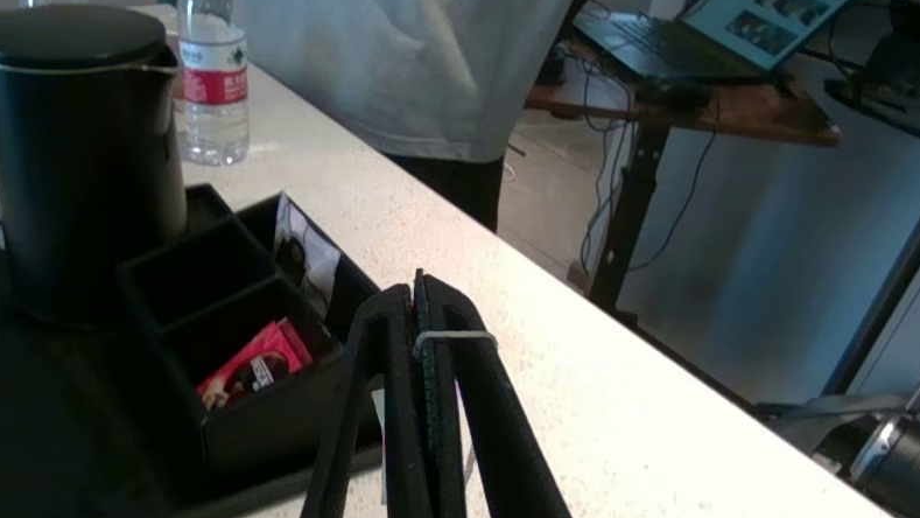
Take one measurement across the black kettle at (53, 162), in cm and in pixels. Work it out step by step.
Real size ≈ 21.4 cm
Opposite edges: (44, 7), (64, 325)
Size in the image = √((64 - 44)² + (325 - 7)²) = 319 px
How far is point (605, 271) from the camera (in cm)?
153.2
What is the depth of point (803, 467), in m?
0.47
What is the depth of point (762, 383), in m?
1.69
